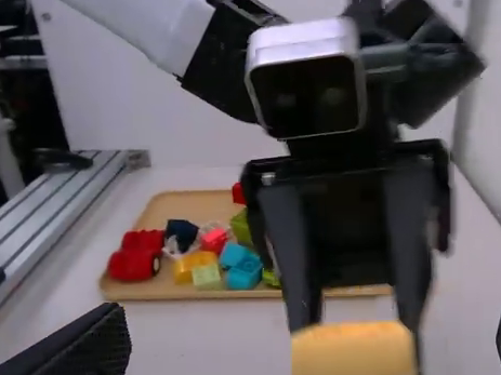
forward TCP travel left to the yellow block located at column 344, row 361: 1.0 cm
vertical TCP jog to the yellow block located at column 344, row 361 in wrist frame: Down 2.4 cm
sideways offset of the yellow block located at column 344, row 361 from fingertips: Right 0.9 cm
